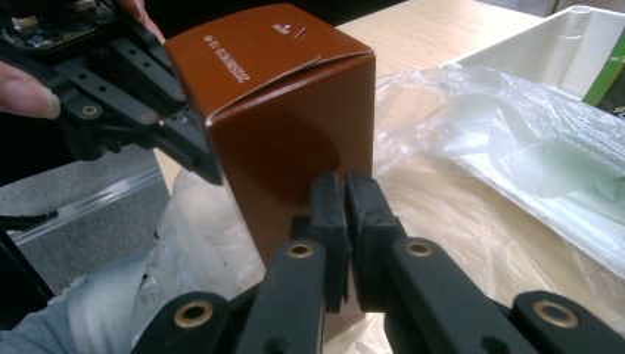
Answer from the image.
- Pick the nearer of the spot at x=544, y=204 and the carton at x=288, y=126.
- The carton at x=288, y=126
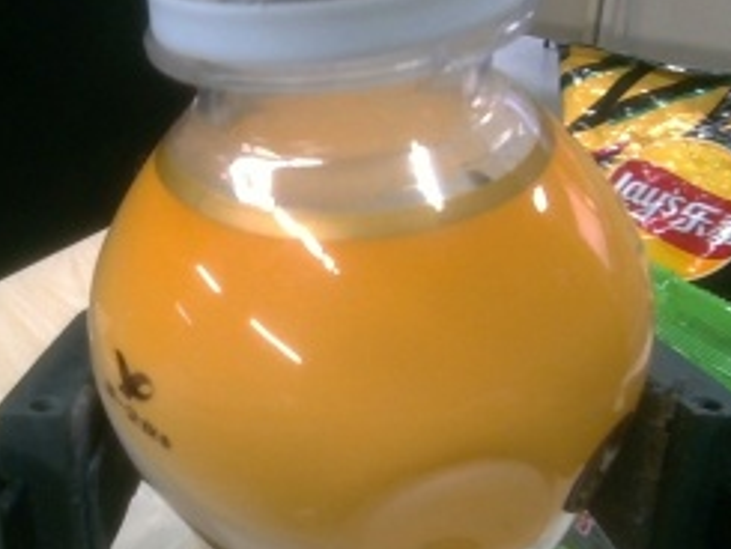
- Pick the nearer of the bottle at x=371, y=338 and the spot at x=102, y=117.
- The bottle at x=371, y=338
